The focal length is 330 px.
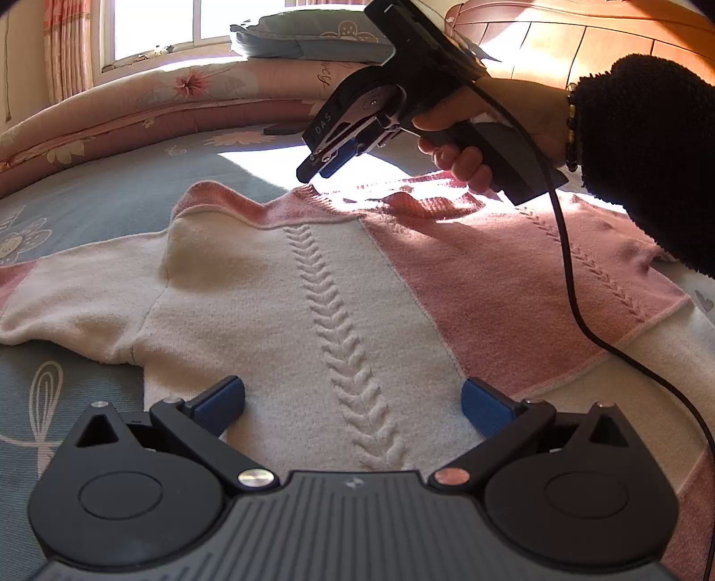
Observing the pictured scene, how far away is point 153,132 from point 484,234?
2.620 feet

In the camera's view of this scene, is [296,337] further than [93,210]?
No

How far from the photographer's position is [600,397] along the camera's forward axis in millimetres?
141

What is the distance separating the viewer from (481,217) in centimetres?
30.0

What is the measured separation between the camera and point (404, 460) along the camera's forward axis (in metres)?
0.123

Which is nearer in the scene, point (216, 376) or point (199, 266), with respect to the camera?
point (216, 376)

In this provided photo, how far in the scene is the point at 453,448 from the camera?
0.126 m

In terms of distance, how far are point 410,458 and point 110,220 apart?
1.257 feet

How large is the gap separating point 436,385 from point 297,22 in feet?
2.794

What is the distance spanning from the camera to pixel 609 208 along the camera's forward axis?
15.68 inches

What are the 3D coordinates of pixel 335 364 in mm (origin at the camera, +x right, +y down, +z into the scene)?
(-9, 31, 162)

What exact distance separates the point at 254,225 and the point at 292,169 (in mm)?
186

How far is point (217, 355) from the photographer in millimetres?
159

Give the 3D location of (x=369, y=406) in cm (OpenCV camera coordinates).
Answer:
(0.7, 4.7, 14.4)

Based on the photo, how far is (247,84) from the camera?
0.644 metres

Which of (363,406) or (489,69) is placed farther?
(489,69)

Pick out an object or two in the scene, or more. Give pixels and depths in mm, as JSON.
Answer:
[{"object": "blue flowered bed sheet", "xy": [111, 188], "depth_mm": 392}]

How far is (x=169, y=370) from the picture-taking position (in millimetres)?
146
